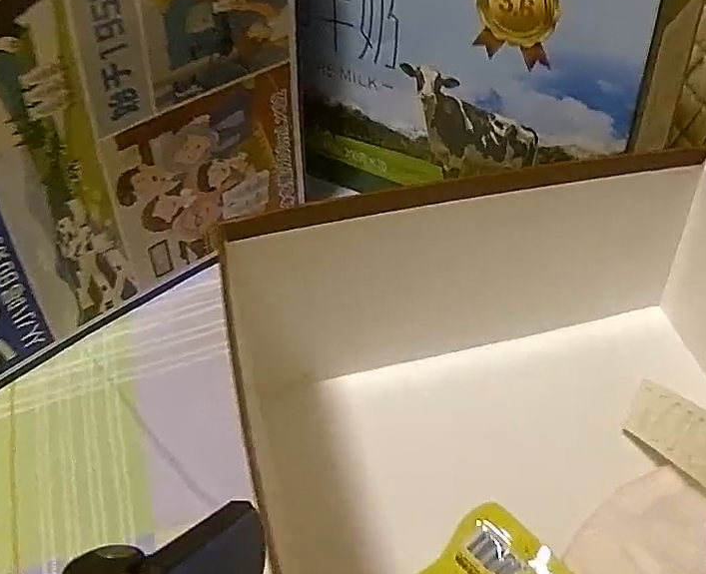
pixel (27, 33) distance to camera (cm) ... 30.4
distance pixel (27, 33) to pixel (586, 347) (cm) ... 33.5
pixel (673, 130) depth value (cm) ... 56.5
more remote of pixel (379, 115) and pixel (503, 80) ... pixel (379, 115)
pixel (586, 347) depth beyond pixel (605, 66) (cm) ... 5.7
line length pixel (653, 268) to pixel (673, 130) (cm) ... 22.6
